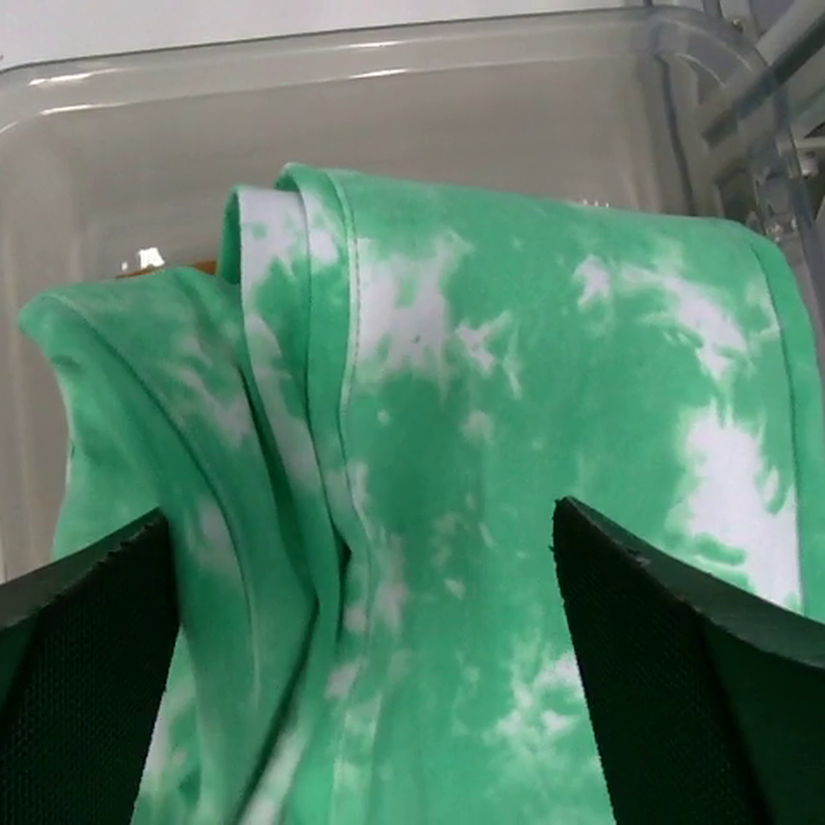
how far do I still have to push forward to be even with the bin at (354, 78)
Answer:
7.0 inches
